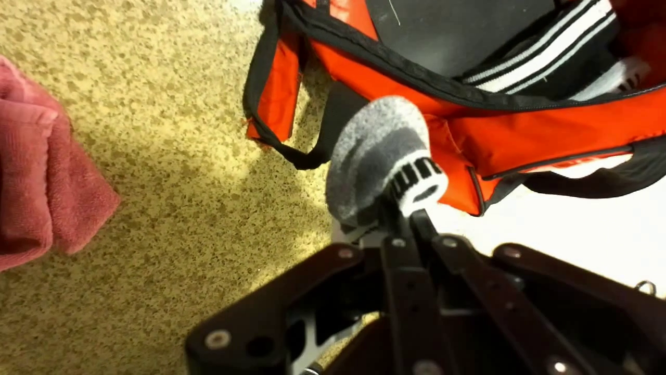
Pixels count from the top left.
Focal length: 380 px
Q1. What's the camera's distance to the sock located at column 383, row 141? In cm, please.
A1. about 15.6 centimeters

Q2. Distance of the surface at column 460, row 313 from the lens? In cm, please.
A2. about 10.0 centimeters

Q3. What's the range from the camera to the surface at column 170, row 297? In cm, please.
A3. about 41.3 centimeters

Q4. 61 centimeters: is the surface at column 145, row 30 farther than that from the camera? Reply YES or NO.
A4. NO

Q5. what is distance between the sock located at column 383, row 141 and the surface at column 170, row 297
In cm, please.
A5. about 35.2 centimeters

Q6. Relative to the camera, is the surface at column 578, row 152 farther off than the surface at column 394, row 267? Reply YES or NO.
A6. YES

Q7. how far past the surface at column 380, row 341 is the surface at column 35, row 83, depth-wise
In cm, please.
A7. about 21.6 centimeters

